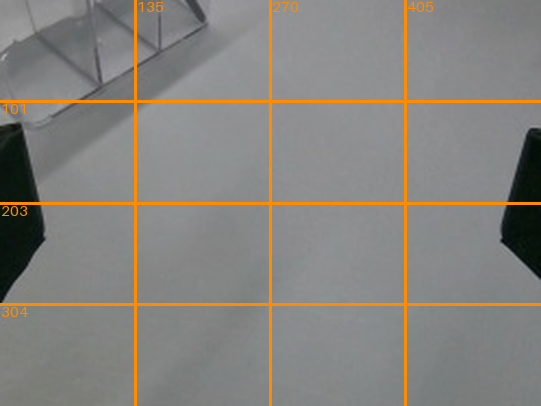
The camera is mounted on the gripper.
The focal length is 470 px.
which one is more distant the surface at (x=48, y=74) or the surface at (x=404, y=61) The surface at (x=404, y=61)
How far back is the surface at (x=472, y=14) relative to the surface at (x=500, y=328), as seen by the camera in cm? Roughly 12.6 centimeters
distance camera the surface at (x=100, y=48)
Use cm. Roughly 22.2 centimeters
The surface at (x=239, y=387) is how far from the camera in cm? Roughly 17.8 centimeters
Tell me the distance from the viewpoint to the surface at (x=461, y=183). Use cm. Roughly 25.0 centimeters
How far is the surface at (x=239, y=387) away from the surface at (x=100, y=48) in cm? Roughly 16.6 centimeters
